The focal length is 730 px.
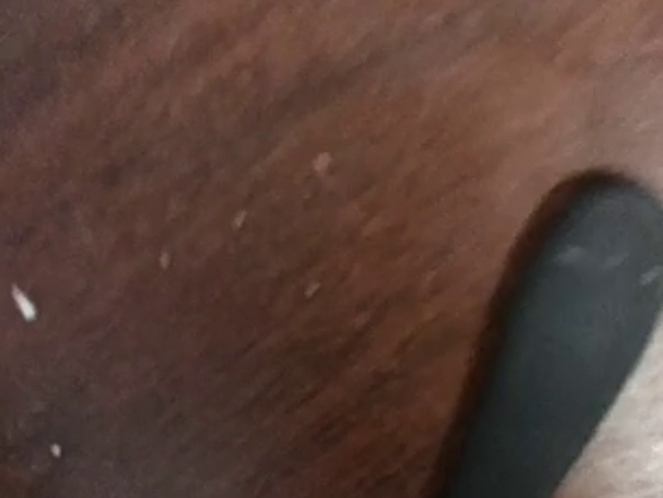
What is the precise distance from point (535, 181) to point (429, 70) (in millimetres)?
18

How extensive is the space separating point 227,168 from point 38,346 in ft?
0.122

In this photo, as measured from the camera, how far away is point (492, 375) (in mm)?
89

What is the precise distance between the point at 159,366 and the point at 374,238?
1.31 inches

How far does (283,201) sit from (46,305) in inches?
1.43

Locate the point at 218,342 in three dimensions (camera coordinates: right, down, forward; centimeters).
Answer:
(-1.5, 1.2, 9.3)

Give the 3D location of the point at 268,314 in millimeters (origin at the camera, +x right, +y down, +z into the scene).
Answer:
(-8, 8, 92)

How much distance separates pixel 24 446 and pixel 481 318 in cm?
6.9

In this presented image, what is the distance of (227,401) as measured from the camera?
9.5 cm

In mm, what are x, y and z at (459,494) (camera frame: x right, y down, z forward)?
(17, 32, 92)

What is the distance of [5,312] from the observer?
3.81 inches

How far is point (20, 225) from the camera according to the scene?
94 mm

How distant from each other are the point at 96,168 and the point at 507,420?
6.2 cm

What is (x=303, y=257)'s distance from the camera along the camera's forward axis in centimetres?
9.0

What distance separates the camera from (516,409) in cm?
8.9

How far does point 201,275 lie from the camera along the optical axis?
0.302 ft

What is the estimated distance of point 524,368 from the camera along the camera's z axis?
0.287 ft

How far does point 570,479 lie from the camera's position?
90 mm
